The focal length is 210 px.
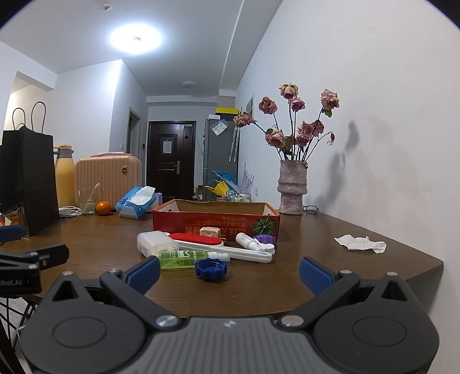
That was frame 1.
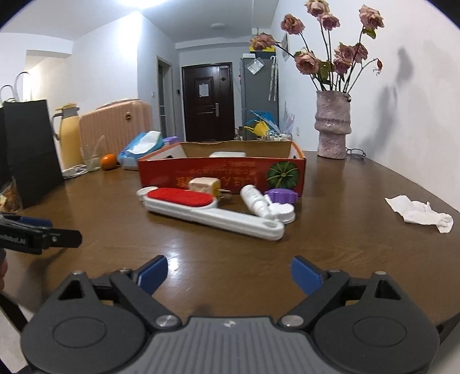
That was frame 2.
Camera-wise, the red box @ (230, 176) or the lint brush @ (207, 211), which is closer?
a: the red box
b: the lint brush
b

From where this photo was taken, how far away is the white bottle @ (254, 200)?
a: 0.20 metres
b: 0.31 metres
b

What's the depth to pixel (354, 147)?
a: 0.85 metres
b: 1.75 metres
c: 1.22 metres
a

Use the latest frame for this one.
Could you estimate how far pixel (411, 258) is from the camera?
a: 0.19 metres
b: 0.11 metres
a

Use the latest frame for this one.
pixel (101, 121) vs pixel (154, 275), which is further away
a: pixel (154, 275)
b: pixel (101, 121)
b

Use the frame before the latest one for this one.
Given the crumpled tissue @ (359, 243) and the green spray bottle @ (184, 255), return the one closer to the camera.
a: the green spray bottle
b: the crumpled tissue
a

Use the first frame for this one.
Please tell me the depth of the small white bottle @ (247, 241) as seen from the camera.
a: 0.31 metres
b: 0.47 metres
b

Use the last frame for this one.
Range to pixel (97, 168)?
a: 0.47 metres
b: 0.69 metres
b

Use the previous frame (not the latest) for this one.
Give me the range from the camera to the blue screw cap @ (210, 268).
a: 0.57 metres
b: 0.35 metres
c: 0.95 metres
b

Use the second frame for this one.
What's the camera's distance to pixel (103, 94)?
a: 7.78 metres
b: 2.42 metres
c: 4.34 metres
b

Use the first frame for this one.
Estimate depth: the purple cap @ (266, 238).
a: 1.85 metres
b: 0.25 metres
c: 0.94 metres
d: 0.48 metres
d

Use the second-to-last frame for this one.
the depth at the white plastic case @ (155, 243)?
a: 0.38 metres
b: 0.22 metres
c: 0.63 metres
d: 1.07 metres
a

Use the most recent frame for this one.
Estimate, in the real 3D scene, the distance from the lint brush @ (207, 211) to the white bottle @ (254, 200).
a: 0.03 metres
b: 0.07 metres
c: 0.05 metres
b

